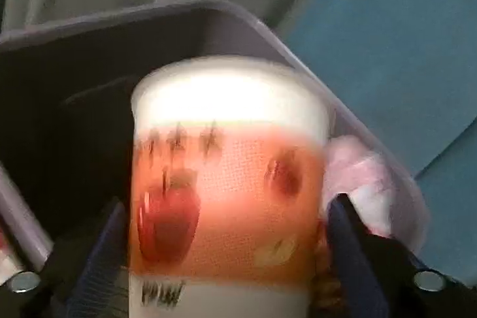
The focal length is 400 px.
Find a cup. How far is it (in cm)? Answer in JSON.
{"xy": [230, 136], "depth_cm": 9.9}
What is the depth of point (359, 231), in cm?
9.2
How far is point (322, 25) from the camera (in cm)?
31.4
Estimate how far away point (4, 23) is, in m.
0.452
